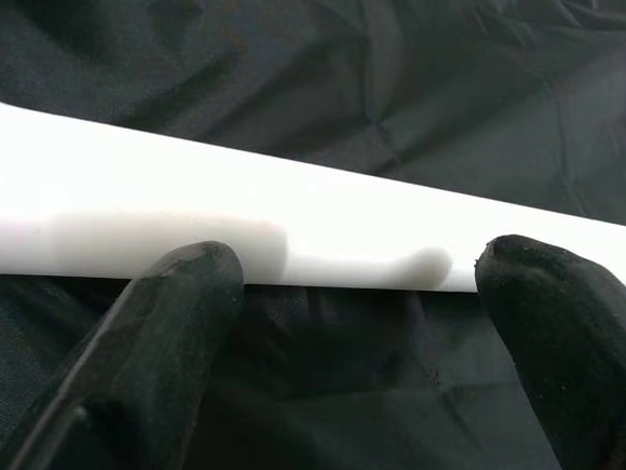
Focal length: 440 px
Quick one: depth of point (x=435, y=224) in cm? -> 12.4
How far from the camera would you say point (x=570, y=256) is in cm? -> 7.6
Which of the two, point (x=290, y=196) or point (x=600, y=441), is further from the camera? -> point (x=290, y=196)
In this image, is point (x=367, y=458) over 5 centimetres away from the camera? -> Yes
